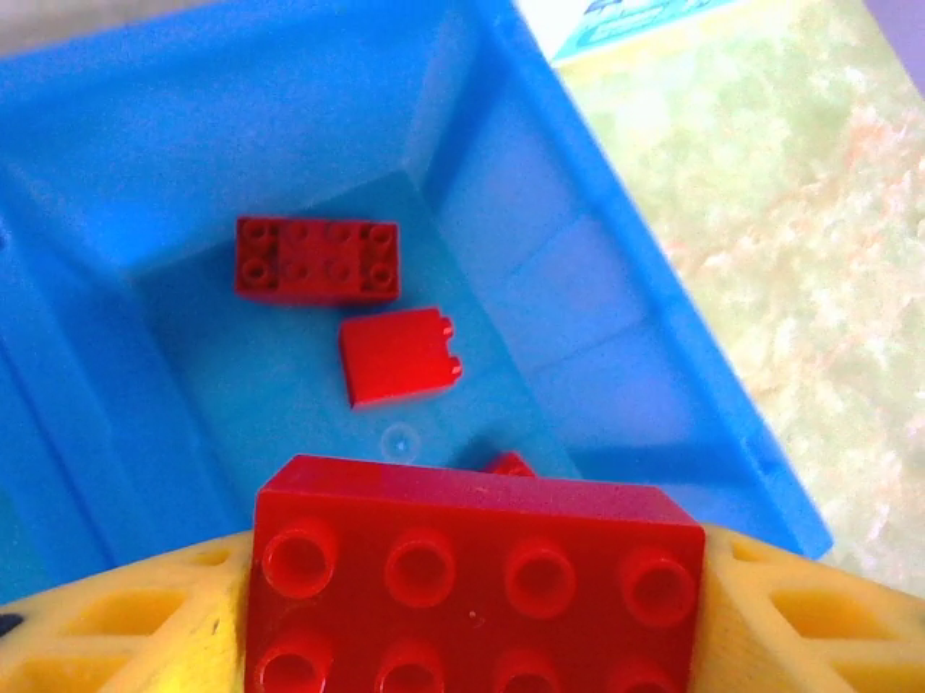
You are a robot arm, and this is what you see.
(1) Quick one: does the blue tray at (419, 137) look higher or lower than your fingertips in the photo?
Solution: The blue tray at (419, 137) is higher in the photo.
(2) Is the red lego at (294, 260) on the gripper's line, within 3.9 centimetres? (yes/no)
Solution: no
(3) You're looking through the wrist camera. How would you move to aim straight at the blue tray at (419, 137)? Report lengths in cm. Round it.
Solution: 2 centimetres left and 3 centimetres up.
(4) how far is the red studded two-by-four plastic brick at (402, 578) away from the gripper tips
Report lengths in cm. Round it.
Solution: It measures 2 centimetres.
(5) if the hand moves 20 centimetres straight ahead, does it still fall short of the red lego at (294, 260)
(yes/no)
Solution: no
